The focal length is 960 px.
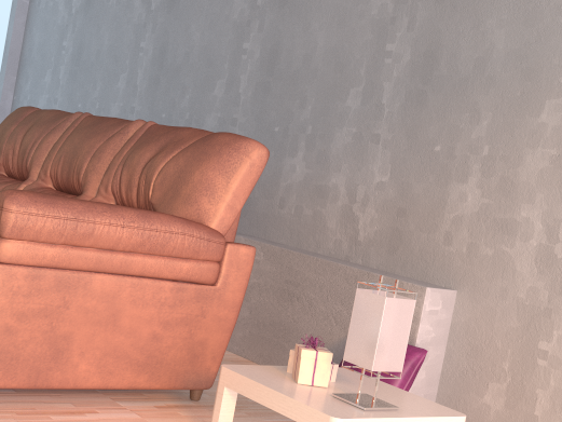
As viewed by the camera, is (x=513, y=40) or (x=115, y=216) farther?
(x=513, y=40)

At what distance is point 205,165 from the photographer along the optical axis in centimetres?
333

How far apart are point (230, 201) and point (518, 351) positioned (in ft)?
3.83

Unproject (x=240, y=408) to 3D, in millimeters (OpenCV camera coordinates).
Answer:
(-146, 705, 3402)

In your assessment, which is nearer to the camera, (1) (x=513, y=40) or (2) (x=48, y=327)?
(2) (x=48, y=327)

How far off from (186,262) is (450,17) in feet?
5.11

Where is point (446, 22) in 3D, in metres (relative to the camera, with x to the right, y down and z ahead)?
(0.67, -0.77, 3.90)

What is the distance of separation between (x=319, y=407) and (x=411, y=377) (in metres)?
0.98

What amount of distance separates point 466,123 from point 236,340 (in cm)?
148

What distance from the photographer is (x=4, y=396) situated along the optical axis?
9.82 feet

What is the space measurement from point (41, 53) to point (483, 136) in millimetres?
4108

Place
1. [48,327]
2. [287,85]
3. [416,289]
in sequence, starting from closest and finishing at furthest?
[48,327] → [416,289] → [287,85]

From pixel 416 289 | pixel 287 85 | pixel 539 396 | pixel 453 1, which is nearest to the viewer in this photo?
pixel 539 396

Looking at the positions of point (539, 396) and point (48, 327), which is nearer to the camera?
point (48, 327)

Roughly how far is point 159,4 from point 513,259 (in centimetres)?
302

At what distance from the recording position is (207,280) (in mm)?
3238

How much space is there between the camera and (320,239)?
14.2 feet

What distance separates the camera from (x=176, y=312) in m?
3.19

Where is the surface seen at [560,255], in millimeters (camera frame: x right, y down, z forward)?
(978, 155, 3342)

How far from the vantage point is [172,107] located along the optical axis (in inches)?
213

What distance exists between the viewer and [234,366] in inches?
115

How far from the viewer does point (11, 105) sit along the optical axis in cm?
713

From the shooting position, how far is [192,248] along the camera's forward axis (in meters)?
3.15
